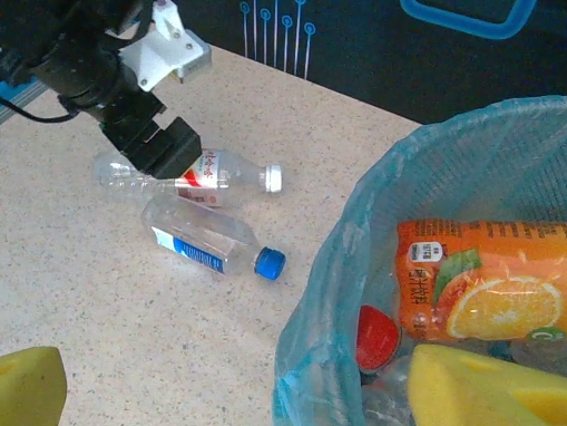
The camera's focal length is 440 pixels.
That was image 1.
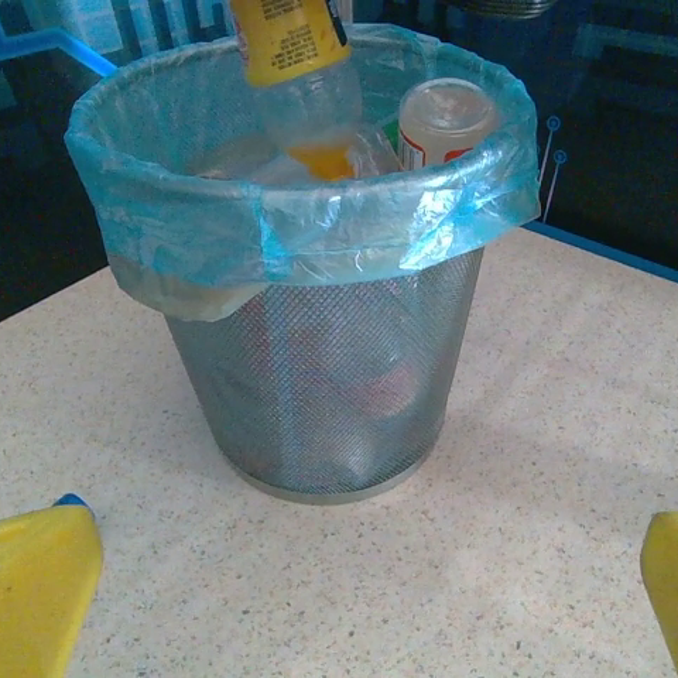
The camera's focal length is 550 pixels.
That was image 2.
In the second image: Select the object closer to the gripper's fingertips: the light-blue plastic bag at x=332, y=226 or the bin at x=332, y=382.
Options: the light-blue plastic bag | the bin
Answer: the light-blue plastic bag
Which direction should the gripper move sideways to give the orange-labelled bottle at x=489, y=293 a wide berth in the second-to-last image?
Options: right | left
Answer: left
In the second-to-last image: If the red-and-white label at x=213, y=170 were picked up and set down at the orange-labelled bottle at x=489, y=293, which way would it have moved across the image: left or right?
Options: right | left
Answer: right
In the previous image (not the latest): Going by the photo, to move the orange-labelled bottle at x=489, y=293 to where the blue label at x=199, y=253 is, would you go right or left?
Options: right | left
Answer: left
